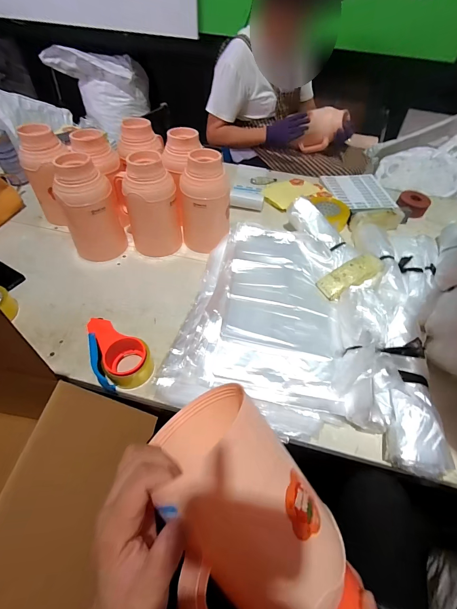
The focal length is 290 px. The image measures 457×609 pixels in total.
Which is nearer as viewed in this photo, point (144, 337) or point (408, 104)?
point (144, 337)

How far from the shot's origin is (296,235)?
82.4cm

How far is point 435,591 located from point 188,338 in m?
0.958

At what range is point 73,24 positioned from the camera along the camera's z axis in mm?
1795

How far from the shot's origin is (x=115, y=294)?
2.395 ft

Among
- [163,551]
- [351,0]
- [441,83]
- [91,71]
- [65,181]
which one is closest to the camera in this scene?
[163,551]

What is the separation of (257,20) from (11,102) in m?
1.443

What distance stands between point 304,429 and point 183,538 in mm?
378

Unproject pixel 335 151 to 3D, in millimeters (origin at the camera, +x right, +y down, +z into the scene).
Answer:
(453, -647, 1230)

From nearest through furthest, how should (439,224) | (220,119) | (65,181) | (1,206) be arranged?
(65,181) → (1,206) → (439,224) → (220,119)

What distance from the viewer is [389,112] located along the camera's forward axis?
189.5cm

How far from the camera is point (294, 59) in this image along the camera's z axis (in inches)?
45.76

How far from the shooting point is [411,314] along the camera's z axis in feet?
2.107

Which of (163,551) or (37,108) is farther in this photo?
(37,108)

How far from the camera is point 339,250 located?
0.792 m

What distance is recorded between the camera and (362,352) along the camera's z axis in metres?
0.570

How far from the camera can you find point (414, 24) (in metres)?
1.460

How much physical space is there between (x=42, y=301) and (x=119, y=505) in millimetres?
624

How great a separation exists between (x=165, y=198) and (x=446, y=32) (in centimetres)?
181.0

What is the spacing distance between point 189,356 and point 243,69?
3.599 ft

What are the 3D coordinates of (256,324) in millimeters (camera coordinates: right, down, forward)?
(59, 41, 614)

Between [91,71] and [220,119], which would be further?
[91,71]

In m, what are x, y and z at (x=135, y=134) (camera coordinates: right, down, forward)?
(-0.256, -0.471, 0.810)
